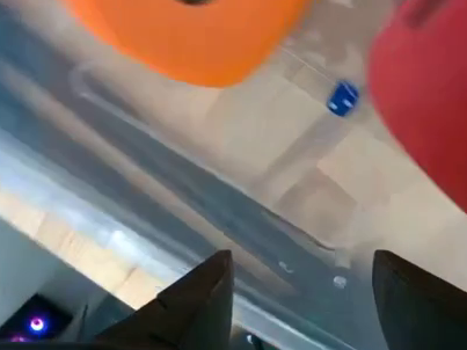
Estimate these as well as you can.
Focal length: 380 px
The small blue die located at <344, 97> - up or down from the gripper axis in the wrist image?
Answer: Up
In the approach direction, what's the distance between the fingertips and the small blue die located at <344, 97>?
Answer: 0.128 m
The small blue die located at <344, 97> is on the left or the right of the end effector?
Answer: Right
